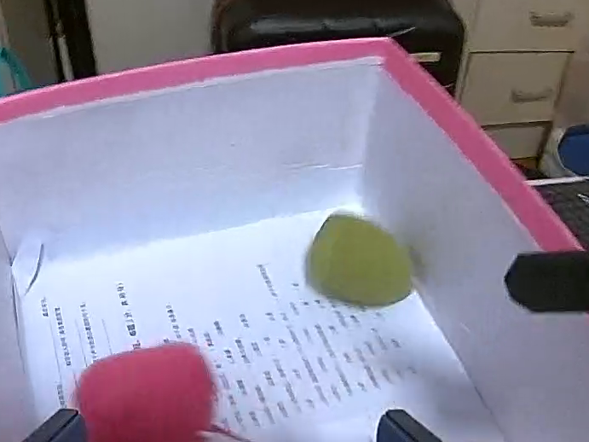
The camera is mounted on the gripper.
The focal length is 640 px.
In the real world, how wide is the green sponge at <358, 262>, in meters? 0.059 meters
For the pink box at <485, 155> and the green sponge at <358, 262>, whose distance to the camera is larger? the green sponge
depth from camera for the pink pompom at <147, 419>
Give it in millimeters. 245 millimeters
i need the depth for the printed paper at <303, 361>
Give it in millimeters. 295 millimeters
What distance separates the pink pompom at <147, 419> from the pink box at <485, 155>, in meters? 0.172 meters
